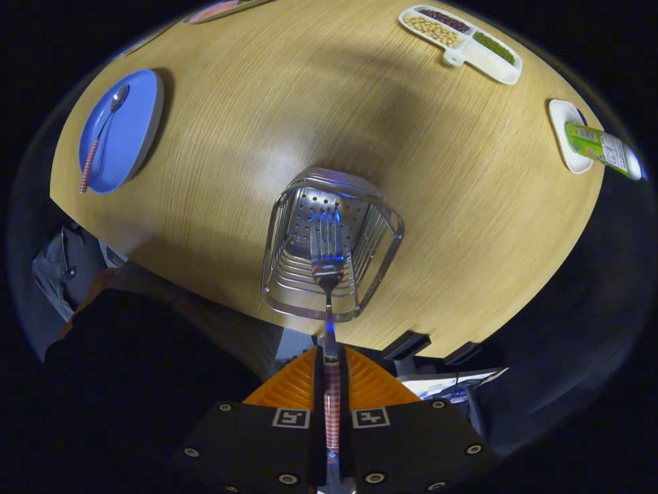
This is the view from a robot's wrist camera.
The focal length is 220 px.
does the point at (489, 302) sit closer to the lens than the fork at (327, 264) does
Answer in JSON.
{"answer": false}

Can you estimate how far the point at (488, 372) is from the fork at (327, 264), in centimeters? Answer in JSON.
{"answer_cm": 72}

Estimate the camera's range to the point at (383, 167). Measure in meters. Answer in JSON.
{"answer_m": 0.19}

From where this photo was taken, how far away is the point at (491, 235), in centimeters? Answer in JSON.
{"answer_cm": 22}

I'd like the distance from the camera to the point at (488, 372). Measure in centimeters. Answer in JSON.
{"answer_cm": 46}

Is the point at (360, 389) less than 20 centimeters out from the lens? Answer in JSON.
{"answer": true}

